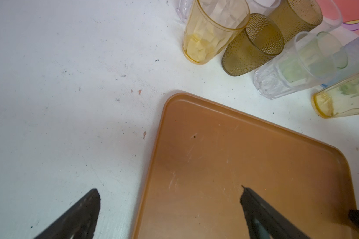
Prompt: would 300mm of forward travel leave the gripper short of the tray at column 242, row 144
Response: no

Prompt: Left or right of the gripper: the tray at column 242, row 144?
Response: right

